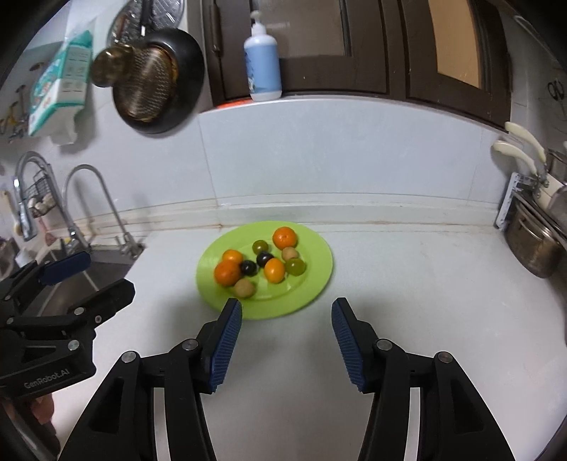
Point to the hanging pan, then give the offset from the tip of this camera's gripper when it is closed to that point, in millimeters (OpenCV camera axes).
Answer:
(156, 81), offset (-223, -313, 114)

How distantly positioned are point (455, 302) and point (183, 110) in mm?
552

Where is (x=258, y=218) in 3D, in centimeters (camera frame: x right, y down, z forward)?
(-5.8, -5.3, 44.5)

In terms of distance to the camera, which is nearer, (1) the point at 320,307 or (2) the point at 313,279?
(1) the point at 320,307

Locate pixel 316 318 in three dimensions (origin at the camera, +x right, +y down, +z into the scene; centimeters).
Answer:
(3.9, 9.7, 27.0)

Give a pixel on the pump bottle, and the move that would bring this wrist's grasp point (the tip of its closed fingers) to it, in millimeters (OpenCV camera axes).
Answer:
(262, 63), offset (-41, -337, 141)

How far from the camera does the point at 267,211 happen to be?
1.421 feet

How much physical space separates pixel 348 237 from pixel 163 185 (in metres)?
0.412

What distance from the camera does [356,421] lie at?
6.28 inches

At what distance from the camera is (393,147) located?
33.7 centimetres

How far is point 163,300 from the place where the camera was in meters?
0.308

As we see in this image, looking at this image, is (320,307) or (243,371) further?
(320,307)

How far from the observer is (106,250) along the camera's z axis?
0.464 metres

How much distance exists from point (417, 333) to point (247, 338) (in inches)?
8.65

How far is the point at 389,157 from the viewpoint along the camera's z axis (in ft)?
1.151

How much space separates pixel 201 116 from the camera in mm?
329

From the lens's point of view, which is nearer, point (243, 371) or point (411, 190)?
point (243, 371)

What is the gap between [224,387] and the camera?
0.663 ft

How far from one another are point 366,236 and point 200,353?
1.238ft
